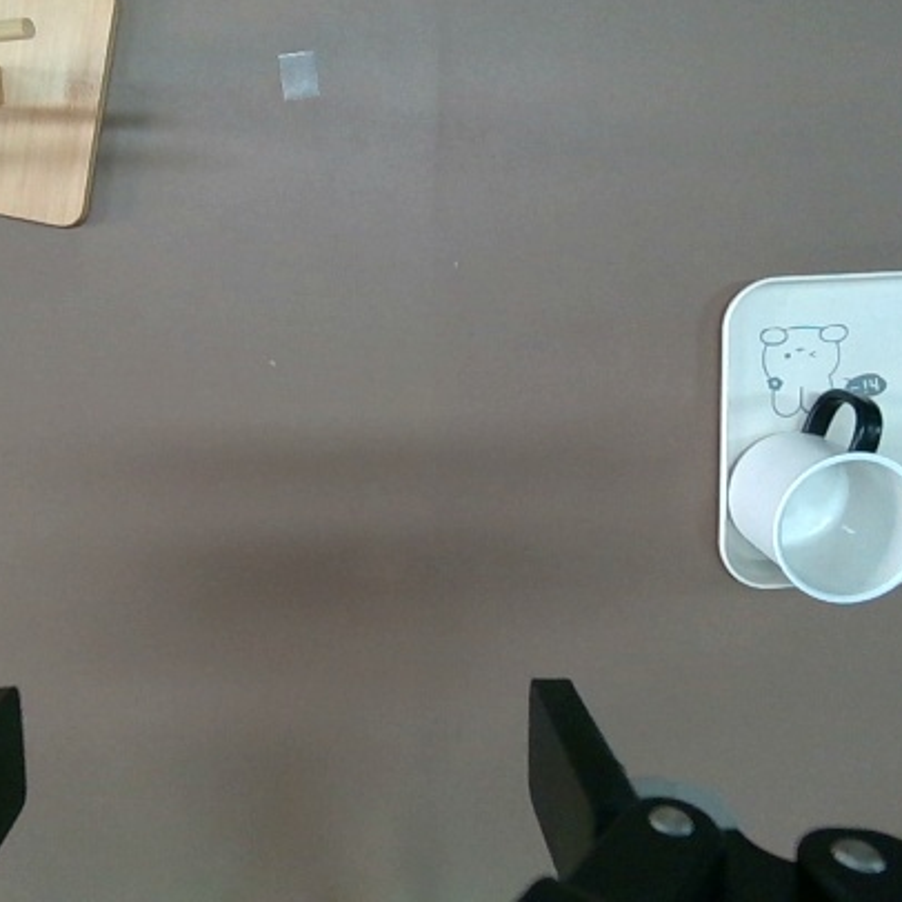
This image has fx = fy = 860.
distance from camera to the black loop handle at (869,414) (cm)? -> 53 cm.
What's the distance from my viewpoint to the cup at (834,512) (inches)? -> 23 in.
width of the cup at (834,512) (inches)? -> 4 in.
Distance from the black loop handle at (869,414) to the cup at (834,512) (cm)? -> 10 cm.
